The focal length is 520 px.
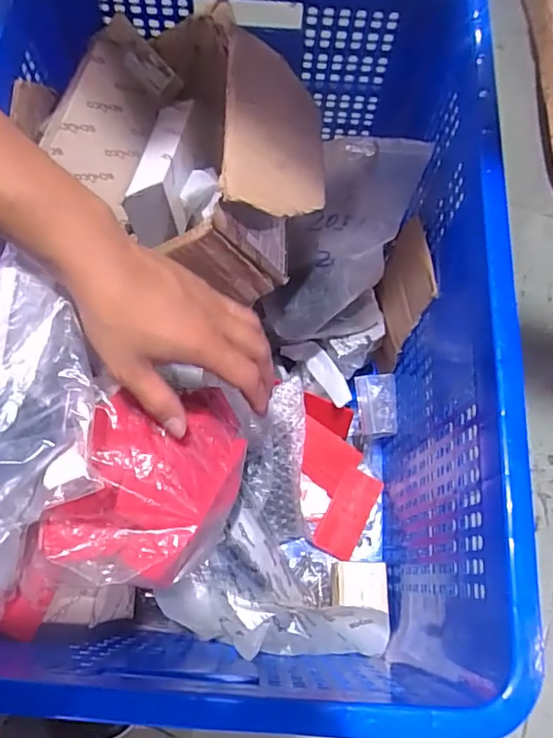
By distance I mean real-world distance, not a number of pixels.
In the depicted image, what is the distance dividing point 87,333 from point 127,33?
13.94 inches

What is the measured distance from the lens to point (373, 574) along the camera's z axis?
51.9 cm

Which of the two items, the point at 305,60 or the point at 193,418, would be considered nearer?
the point at 193,418

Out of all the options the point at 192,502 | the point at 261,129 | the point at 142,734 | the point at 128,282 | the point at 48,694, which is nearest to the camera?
the point at 48,694

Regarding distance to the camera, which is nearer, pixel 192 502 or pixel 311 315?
pixel 192 502

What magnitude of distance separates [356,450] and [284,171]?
0.317m

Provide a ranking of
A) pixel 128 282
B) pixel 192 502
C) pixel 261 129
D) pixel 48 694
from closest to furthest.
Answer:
pixel 48 694
pixel 128 282
pixel 192 502
pixel 261 129

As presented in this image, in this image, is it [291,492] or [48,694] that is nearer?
[48,694]

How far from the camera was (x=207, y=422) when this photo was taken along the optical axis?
44.2 centimetres

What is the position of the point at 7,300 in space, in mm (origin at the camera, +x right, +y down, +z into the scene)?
(-184, -45, 355)

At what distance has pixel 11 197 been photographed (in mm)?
320

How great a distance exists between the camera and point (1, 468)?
0.341 metres

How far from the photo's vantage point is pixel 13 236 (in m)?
0.334

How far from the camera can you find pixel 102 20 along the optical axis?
0.548 meters

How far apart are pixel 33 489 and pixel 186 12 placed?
46.5 cm

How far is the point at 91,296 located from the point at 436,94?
0.437 metres

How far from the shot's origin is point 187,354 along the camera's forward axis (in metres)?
0.366

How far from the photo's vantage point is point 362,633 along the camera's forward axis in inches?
18.14

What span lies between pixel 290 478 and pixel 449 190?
308mm

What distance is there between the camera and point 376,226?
517 mm

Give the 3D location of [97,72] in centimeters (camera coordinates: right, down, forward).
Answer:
(-16.5, -26.8, 49.8)

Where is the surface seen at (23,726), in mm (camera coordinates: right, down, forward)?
(-252, 355, 477)

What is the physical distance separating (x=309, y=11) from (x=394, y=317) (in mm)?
298
